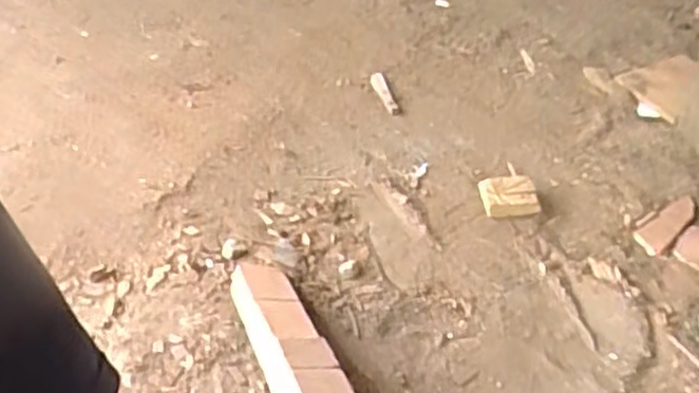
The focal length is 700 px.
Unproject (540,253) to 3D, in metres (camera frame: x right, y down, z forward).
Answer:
(0.223, 0.066, 0.822)

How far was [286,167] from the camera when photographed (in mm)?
938

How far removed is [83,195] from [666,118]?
2.588 feet

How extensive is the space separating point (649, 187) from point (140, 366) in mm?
640

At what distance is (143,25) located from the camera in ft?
4.215

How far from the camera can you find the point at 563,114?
0.987 metres

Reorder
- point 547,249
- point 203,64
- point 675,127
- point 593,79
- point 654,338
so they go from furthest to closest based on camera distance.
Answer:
point 203,64, point 593,79, point 675,127, point 547,249, point 654,338

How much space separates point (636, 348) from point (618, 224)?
6.99 inches

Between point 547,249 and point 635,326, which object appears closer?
point 635,326

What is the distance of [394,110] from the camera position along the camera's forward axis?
102.2cm

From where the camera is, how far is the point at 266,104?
3.354 ft

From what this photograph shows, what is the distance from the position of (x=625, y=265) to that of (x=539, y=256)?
3.74 inches

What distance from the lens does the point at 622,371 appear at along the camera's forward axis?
27.54 inches

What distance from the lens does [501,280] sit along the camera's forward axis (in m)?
0.783

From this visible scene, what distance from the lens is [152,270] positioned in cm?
81.0

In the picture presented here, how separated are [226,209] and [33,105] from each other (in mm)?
425

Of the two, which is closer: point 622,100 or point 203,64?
point 622,100

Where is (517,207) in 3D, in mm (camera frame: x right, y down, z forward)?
(205, 13, 853)

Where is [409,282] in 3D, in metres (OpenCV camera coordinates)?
(0.066, 0.095, 0.778)

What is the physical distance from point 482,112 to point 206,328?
1.690 feet

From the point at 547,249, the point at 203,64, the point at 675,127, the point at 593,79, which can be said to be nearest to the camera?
the point at 547,249

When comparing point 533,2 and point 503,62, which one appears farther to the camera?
point 533,2

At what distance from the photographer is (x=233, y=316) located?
0.725 m
